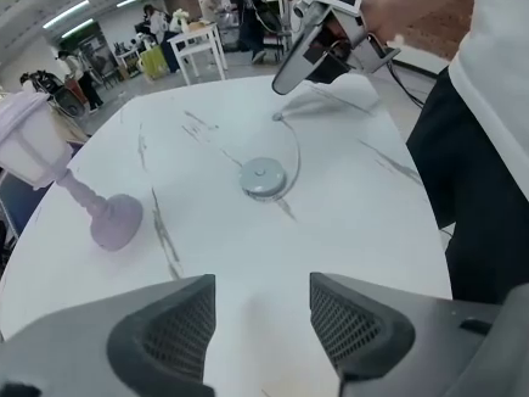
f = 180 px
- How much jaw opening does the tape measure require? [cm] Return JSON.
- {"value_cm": 5.6}
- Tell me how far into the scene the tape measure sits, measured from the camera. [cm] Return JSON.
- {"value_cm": 21.2}
